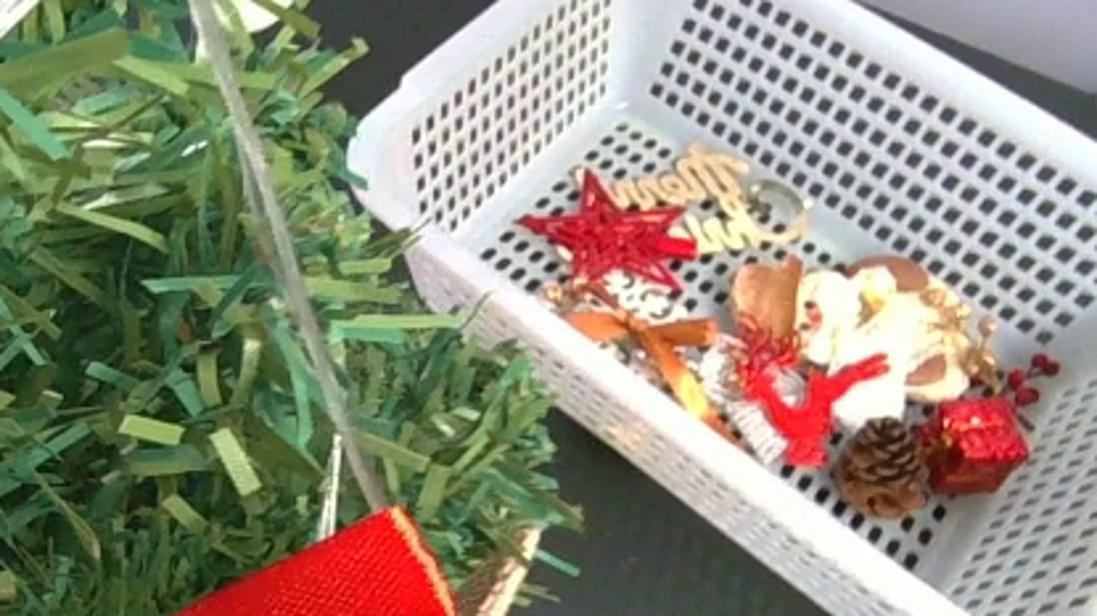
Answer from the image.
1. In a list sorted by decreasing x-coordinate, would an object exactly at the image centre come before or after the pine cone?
After.
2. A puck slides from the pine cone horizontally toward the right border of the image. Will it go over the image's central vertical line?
No.
